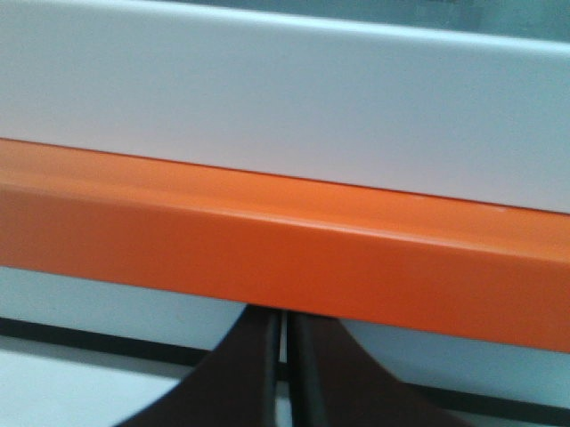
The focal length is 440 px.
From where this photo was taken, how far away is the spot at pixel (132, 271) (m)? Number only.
0.094
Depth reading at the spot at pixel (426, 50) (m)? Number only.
0.084
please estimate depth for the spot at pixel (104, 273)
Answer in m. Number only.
0.095
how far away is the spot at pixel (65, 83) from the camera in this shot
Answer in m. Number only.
0.100
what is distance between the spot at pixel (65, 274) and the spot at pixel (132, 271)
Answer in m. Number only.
0.016
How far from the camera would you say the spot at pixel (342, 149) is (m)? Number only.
0.096
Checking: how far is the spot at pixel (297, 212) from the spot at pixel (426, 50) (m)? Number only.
0.040
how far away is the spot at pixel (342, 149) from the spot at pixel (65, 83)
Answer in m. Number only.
0.064
